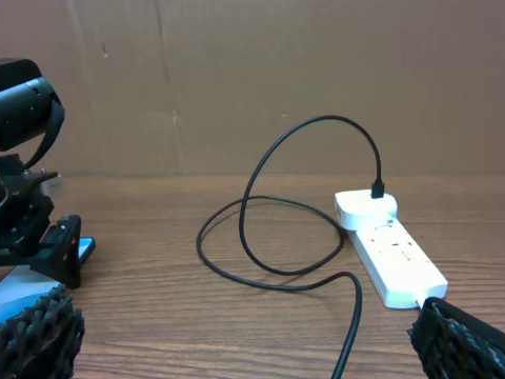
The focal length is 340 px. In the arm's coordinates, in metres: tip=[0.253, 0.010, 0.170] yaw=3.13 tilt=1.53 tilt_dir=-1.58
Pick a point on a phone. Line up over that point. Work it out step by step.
Phone: pixel (26, 284)
Going straight down, the gripper lands: below the picture
Offset right in the picture: about -0.254 m
Offset up in the picture: about 0.210 m
Picture right, in the arm's axes = (cos(yaw), sin(yaw)) = (cos(3.13), sin(3.13)) = (-1.000, 0.012)
Picture up, in the arm's axes = (-sin(yaw), cos(yaw)) = (-0.012, -1.000)
Move = offset right * picture right + offset up * picture up = -0.254 * (-1.000, 0.012) + 0.210 * (-0.012, -1.000) = (0.251, -0.213) m
Goal = tip + move = (0.253, 0.010) + (0.251, -0.213) = (0.504, -0.203) m
Distance to move = sqrt(0.251^2 + (-0.213)^2) = 0.329 m
Lined up before moving (within 0.02 m)? 0.329 >= 0.02, so no
